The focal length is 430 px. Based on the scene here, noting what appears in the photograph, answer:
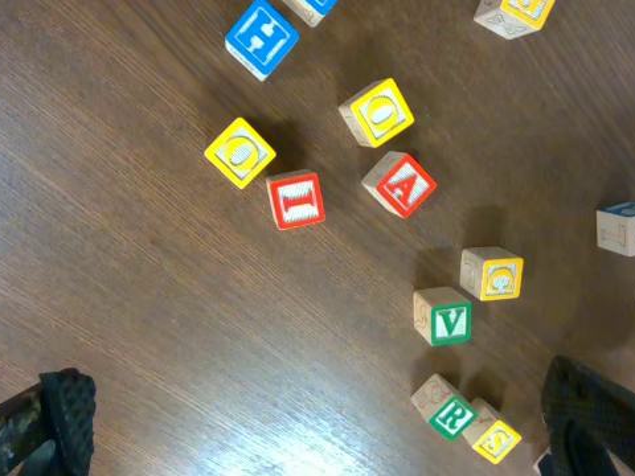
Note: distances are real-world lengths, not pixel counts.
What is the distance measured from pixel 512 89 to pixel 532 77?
0.65 inches

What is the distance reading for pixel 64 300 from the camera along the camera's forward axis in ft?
0.912

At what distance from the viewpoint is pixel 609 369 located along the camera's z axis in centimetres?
37.9

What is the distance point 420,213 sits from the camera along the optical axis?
12.23 inches

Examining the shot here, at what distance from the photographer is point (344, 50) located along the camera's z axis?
0.900ft

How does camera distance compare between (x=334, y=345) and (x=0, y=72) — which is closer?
(x=0, y=72)

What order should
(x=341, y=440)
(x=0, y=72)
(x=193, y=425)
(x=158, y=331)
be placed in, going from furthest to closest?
(x=341, y=440), (x=193, y=425), (x=158, y=331), (x=0, y=72)

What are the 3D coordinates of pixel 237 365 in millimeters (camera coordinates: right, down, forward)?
(-59, 93, 312)

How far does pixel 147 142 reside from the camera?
26.4 cm

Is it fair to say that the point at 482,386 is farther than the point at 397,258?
Yes

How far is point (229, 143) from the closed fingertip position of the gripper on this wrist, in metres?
0.181

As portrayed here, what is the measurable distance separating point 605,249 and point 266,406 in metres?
0.295

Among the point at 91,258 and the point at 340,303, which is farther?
the point at 340,303

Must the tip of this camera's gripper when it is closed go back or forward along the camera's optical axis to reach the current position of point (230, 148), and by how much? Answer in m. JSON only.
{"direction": "forward", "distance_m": 0.152}

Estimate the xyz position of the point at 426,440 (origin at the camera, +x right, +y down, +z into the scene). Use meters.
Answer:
(0.091, 0.170, 0.361)

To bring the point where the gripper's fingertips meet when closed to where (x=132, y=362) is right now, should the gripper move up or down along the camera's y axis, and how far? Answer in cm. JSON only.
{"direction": "down", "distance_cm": 5.4}

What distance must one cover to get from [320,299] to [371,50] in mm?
172

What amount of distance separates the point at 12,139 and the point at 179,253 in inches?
4.68

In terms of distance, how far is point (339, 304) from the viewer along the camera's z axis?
1.036 ft

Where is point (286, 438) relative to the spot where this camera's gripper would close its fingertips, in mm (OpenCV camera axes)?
(-21, 124, 240)

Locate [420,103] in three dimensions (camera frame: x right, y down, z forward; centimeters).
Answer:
(6.9, -9.1, 29.2)

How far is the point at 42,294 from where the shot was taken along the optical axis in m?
0.274

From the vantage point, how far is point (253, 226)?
0.951 ft

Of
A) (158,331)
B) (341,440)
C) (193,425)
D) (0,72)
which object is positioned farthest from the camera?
(341,440)

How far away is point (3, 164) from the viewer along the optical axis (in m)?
0.252

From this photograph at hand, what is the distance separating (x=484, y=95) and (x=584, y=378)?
260 millimetres

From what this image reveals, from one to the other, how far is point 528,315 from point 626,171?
0.437ft
